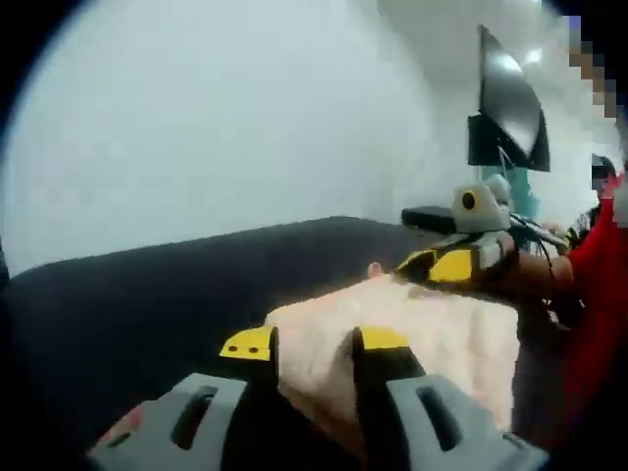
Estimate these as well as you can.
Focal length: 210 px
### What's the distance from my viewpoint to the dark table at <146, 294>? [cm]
18.9 cm

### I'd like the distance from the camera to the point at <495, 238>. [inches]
6.5 in

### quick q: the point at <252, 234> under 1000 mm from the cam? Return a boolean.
true

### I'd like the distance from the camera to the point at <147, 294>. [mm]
190 mm

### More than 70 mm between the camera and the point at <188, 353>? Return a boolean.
true

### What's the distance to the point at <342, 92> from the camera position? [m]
0.704 m

